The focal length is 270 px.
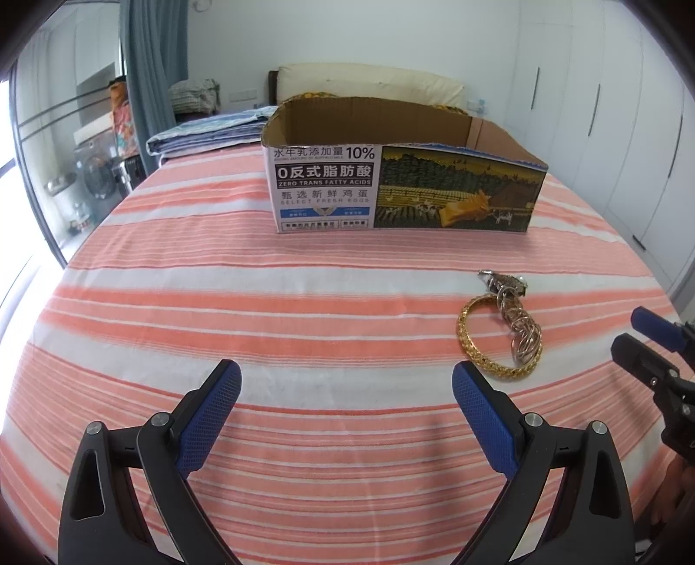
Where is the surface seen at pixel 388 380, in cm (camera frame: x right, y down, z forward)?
(2.3, 5.1, 13.9)

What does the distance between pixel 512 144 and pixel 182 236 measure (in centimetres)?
40.4

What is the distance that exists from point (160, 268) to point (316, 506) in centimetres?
21.5

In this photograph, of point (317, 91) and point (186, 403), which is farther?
point (317, 91)

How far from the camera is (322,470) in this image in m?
0.103

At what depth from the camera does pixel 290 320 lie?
0.165 meters

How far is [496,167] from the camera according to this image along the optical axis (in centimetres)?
19.6

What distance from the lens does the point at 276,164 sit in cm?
18.6

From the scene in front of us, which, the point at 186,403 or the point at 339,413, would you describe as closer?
the point at 186,403

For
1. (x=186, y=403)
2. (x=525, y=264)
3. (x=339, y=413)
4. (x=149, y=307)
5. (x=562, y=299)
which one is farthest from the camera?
(x=525, y=264)

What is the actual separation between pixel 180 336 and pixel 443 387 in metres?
0.165

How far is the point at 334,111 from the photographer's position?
314mm

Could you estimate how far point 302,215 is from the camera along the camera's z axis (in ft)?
0.728

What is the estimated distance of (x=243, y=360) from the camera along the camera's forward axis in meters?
0.143

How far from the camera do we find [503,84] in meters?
1.811

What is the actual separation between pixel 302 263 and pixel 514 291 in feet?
0.535

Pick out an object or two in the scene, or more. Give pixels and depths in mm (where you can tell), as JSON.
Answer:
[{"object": "silver ring chain", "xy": [521, 330]}, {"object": "open cardboard box", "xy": [391, 183], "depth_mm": 206}, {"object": "pillow", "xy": [369, 87], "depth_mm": 1780}, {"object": "gold bangle", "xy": [491, 348]}, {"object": "pearl", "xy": [506, 283], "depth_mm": 179}]

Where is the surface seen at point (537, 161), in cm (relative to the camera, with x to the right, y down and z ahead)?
(22.2, -14.6, 22.4)
